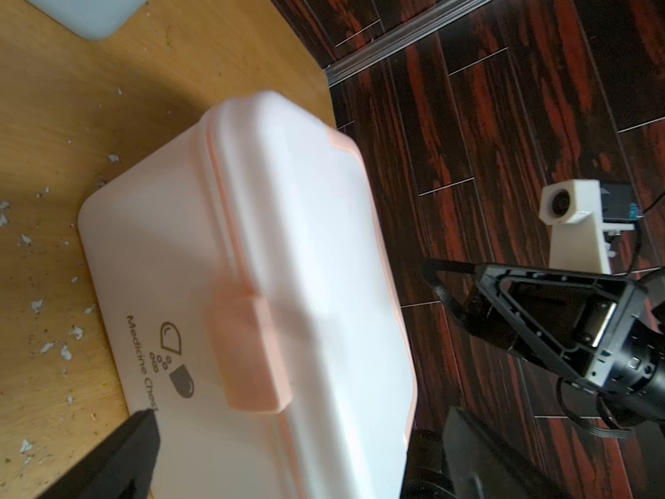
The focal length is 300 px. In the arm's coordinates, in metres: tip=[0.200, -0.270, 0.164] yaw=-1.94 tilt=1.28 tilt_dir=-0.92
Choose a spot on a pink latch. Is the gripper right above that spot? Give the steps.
Pink latch: pixel (248, 354)
Where the gripper would land: (49, 426)
Error right in the picture ≈ 0.013 m
Error up in the picture ≈ 0.025 m
Picture right, in the arm's axes = (cos(yaw), sin(yaw)) = (cos(-1.94), sin(-1.94)) = (-0.361, -0.933)
Picture up, in the arm's axes = (-sin(yaw), cos(yaw)) = (0.933, -0.361)
Move = error right × picture right + error up × picture up = 0.013 × (-0.361, -0.933) + 0.025 × (0.933, -0.361) = (0.019, -0.021) m
Goal = tip + move = (0.200, -0.270) + (0.019, -0.021) = (0.219, -0.291) m
Length of the move = √(0.019² + (-0.021)²) = 0.028 m
Lined up (within 0.02 m)? 0.028 ≥ 0.02, so no
